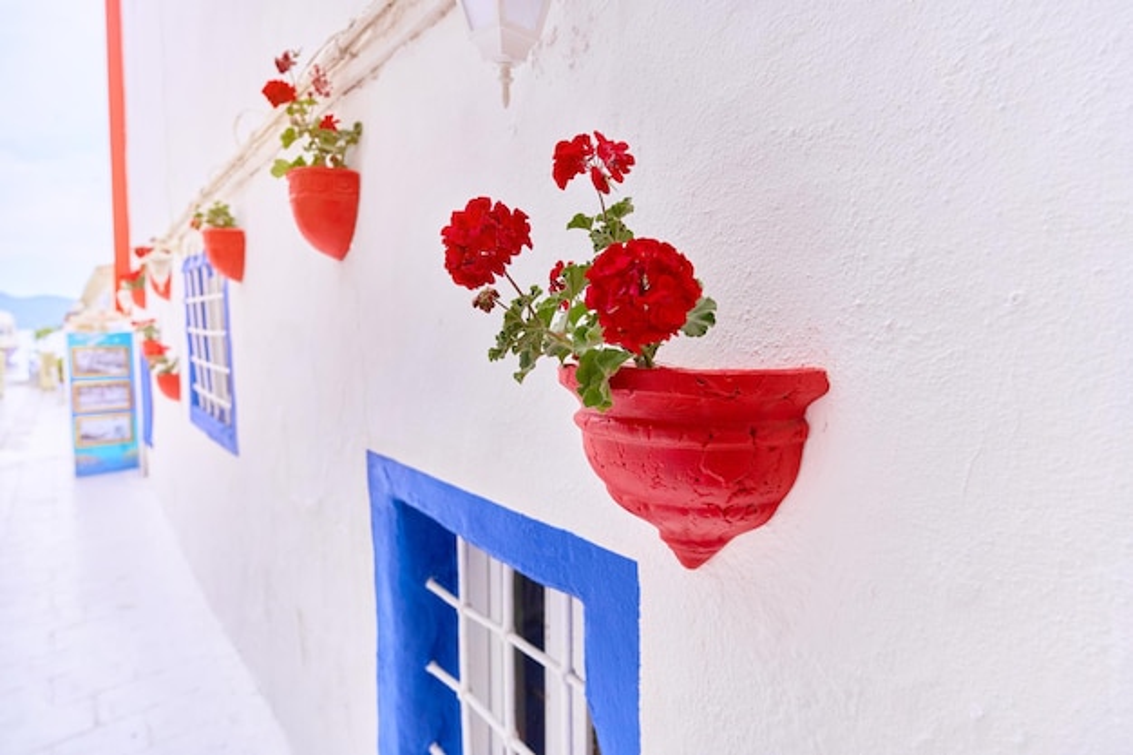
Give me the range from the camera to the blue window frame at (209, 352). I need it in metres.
around 3.808 metres
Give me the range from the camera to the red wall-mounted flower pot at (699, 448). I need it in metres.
around 0.943 metres
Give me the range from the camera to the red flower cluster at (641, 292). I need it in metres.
around 0.862 metres
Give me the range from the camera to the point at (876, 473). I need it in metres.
around 0.964 metres
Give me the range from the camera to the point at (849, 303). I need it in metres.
around 0.975 metres
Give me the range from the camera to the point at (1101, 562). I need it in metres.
around 0.845 metres
